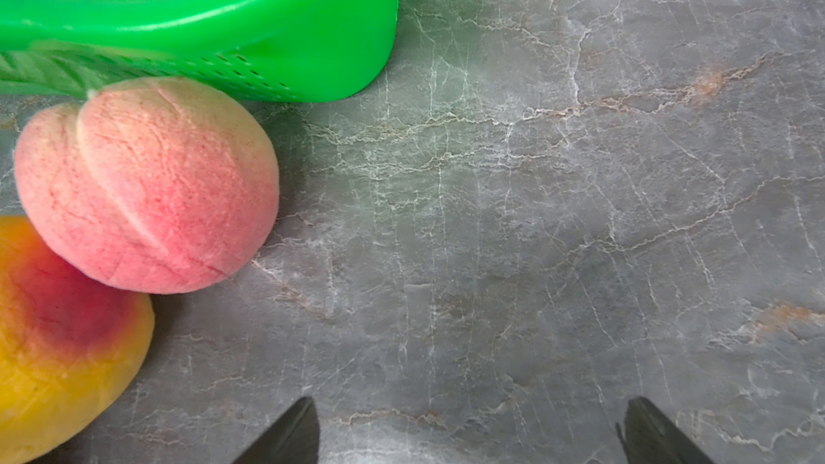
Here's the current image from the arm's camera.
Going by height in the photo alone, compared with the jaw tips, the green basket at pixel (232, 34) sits higher.
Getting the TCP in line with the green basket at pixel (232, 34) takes 5.7 centimeters to the left and 8.4 centimeters up.
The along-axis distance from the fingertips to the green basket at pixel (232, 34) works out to 3.4 centimeters.
